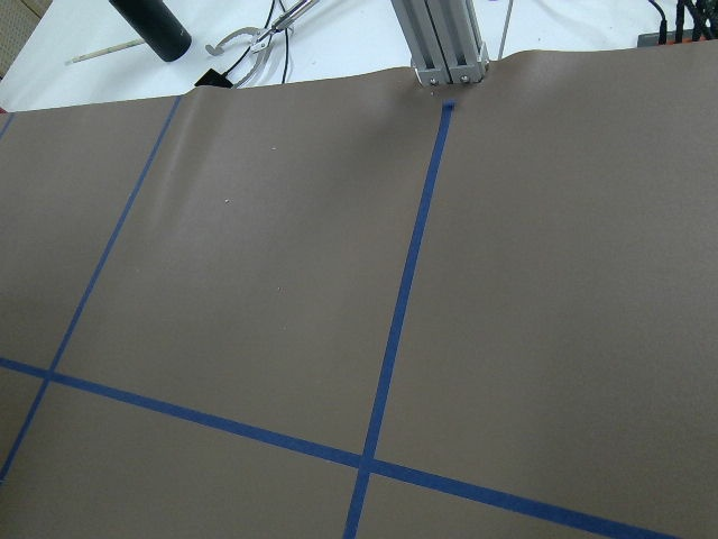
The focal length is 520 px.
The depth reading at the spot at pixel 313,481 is 41.3 cm.
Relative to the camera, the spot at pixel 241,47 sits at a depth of 90.0 cm.
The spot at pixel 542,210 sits 43.5 cm from the camera.
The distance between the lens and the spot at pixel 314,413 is 43.8 cm.
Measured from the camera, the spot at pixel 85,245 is 66.1 cm away.
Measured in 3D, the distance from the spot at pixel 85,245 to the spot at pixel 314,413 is 41.3 cm.
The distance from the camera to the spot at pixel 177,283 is 56.8 cm.
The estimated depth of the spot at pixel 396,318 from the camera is 44.6 cm.
